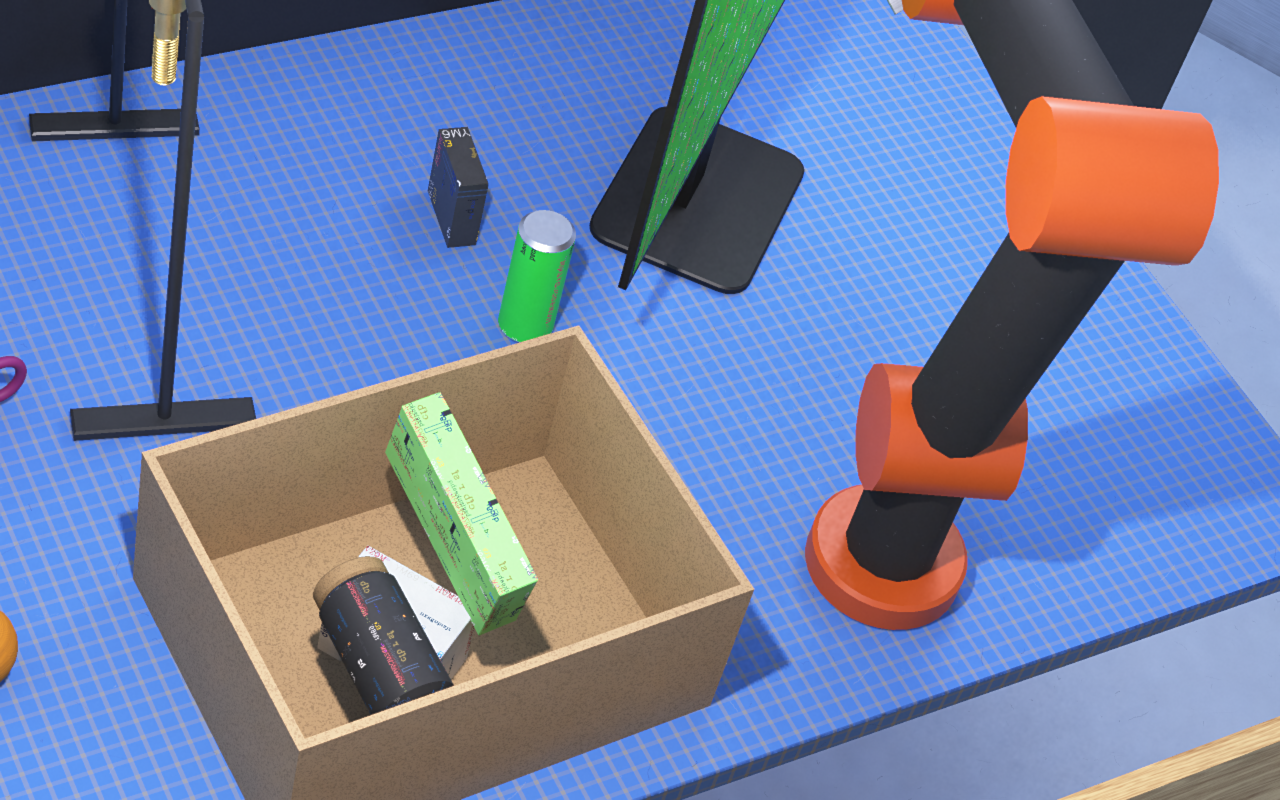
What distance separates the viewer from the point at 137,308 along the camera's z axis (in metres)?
2.349

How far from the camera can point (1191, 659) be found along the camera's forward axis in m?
3.493

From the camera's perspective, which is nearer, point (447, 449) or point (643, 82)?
point (447, 449)

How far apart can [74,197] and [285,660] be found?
55.7 cm

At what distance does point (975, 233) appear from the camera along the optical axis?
262.8 centimetres

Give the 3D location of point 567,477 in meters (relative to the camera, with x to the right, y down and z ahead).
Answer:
(-0.065, 0.069, 2.293)

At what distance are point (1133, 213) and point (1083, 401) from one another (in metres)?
0.744

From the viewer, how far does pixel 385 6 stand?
264.7cm

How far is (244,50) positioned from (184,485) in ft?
2.200

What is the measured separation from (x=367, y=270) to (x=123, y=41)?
312mm

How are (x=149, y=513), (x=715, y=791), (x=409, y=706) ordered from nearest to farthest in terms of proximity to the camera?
(x=409, y=706), (x=149, y=513), (x=715, y=791)

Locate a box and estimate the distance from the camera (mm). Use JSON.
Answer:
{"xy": [457, 187], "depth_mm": 2415}

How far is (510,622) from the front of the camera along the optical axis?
2.107 metres

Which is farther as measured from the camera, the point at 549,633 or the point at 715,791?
the point at 715,791

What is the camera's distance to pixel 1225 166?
417.7 centimetres

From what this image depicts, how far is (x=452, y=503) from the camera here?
2.046 m

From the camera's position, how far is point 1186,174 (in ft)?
5.829

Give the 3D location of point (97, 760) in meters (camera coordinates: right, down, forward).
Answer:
(-0.431, 0.287, 2.038)
